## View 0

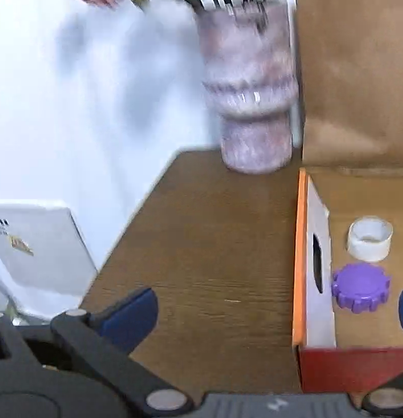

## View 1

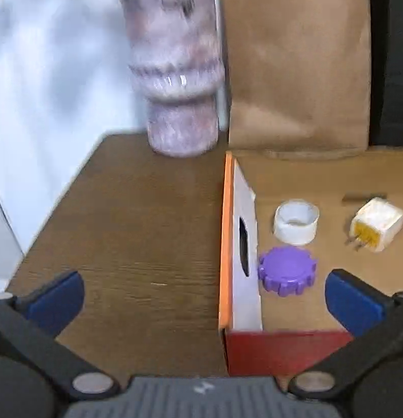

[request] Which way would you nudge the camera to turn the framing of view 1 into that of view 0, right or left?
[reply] left
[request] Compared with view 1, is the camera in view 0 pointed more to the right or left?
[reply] left
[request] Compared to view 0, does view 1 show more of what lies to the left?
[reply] no
